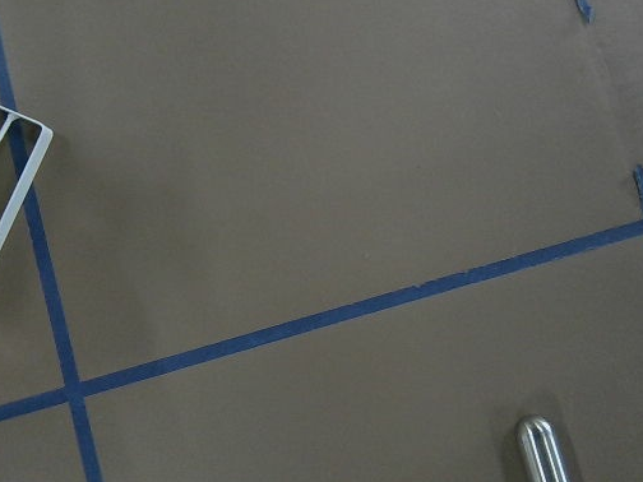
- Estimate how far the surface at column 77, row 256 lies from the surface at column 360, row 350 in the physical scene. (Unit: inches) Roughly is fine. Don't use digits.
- eight inches
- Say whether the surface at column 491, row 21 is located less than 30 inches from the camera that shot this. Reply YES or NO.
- YES
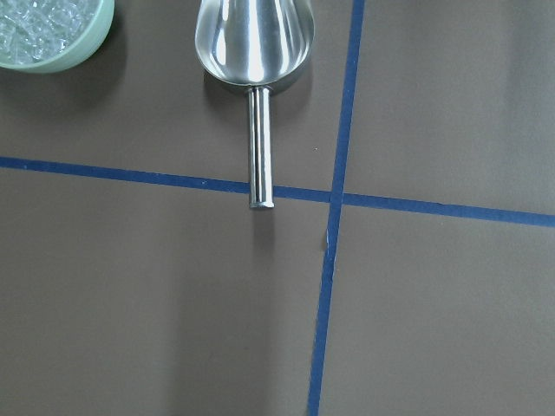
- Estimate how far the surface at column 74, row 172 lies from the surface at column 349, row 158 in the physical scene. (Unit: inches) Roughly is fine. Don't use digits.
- ten inches
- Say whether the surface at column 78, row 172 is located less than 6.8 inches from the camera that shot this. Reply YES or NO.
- NO
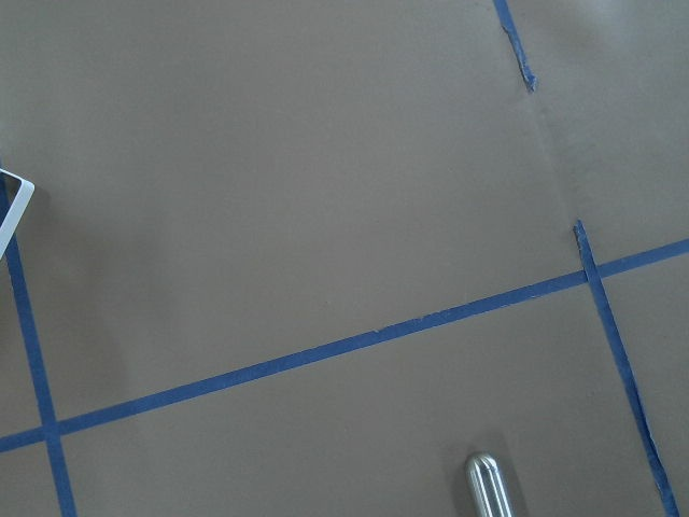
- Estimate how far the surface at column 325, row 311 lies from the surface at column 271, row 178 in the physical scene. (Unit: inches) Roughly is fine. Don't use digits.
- four inches
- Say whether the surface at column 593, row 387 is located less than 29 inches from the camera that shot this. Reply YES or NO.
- YES
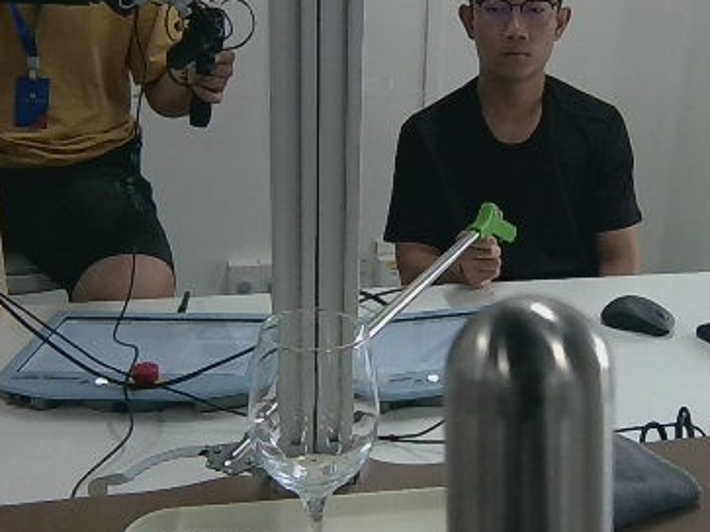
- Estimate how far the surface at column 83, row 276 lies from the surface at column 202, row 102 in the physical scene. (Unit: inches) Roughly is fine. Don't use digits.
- thirteen inches
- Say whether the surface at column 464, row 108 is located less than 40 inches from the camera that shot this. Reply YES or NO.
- NO
